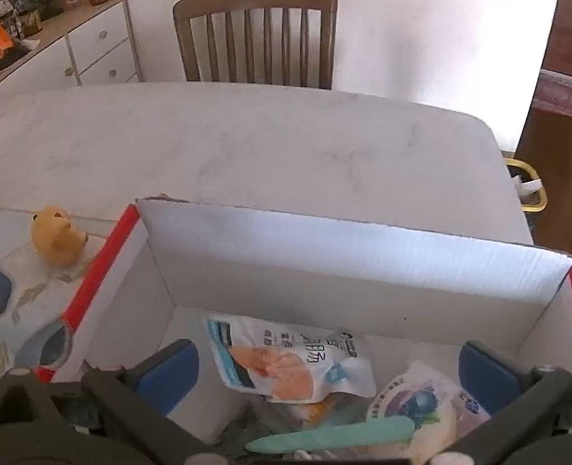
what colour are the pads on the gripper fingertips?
blue
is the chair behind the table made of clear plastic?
no, it looks like wood
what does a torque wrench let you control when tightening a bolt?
how much torque is applied
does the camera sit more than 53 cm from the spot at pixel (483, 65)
yes
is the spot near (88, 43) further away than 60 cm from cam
yes
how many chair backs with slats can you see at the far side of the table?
There is one slatted chair back.
